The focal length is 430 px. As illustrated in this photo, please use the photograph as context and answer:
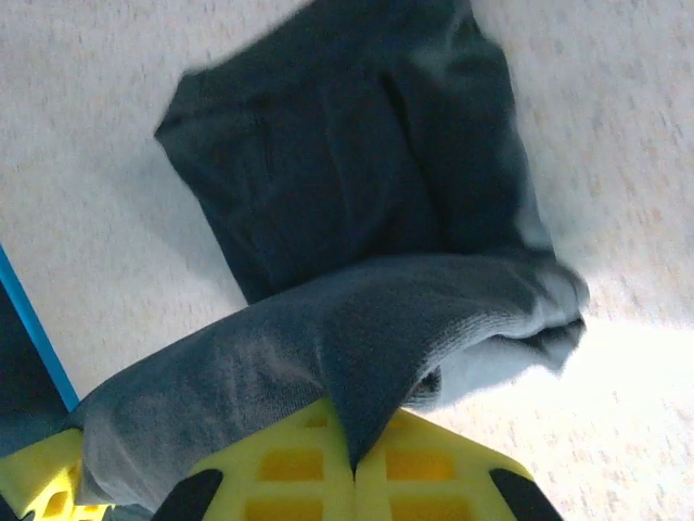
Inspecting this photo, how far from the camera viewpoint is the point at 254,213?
0.30 m

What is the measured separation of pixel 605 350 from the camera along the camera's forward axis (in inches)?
9.00

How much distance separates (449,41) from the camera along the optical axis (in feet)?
0.66

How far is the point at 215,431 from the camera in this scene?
5.34 inches

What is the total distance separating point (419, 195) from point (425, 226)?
0.055ft

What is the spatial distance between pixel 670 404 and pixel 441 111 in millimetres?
195

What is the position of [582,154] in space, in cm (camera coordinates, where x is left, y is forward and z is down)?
(-11.3, 20.3, -5.3)

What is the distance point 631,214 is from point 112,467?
0.26m

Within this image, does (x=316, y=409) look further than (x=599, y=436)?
No

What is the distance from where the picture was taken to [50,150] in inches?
15.98

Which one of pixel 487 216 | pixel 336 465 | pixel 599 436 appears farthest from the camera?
pixel 599 436

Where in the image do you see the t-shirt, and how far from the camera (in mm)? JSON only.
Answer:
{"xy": [358, 326], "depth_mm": 92}

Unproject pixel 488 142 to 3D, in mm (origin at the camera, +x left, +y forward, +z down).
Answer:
(-68, 206, -59)

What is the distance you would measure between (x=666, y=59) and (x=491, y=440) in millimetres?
233

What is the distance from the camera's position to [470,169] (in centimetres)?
21.3

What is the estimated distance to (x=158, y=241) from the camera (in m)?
0.38

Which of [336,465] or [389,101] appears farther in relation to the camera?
[389,101]

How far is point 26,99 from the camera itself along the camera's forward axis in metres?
0.40
